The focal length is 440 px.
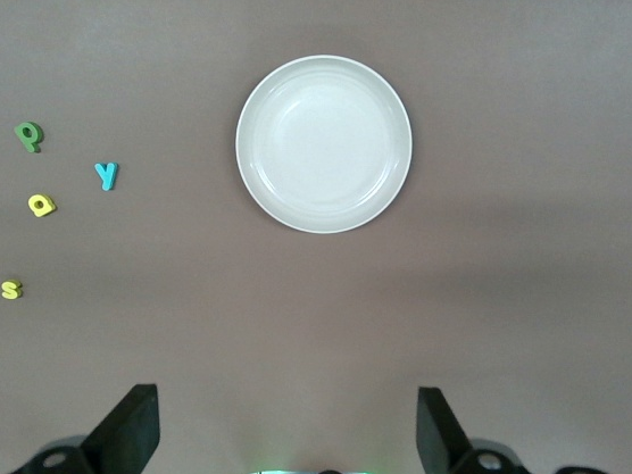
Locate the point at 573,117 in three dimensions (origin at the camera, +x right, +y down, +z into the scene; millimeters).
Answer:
(298, -138, 502)

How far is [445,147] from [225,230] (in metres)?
0.284

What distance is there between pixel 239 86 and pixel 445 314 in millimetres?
383

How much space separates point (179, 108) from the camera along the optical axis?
1.671 ft

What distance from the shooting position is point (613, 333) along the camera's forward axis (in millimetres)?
581

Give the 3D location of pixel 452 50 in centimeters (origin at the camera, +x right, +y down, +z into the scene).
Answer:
(15.2, -20.7, 48.4)

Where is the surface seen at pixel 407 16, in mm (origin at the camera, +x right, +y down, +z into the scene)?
(100, -240, 475)

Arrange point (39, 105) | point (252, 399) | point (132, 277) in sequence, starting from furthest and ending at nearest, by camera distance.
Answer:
point (252, 399)
point (132, 277)
point (39, 105)

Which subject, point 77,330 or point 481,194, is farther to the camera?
point 77,330

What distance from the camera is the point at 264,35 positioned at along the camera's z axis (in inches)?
19.07

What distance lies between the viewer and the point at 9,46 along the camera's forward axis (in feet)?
1.615

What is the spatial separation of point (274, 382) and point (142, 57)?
0.445 m

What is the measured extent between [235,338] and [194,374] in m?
0.084

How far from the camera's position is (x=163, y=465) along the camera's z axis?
66.3 centimetres

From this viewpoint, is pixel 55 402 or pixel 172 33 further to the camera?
pixel 55 402

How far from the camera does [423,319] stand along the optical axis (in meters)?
0.581

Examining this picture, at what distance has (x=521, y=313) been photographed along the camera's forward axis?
0.575 meters

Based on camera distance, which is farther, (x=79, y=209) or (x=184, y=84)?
(x=79, y=209)

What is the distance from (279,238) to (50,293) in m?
0.316

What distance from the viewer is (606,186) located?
0.524 metres

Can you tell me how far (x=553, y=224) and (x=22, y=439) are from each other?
0.805m

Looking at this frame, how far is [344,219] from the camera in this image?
1.732ft

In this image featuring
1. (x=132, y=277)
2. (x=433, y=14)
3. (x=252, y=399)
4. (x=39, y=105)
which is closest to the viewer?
(x=433, y=14)
